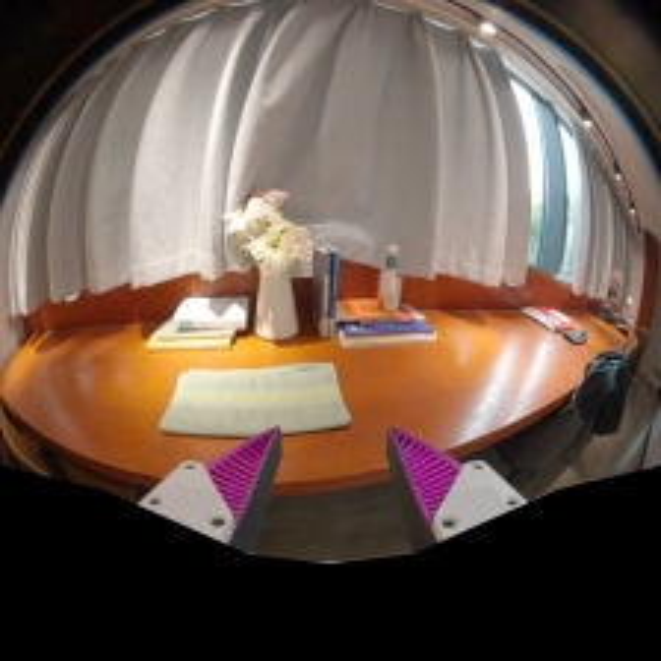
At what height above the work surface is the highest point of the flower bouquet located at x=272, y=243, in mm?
375
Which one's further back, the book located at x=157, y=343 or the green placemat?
book
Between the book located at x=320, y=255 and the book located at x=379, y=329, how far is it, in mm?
265
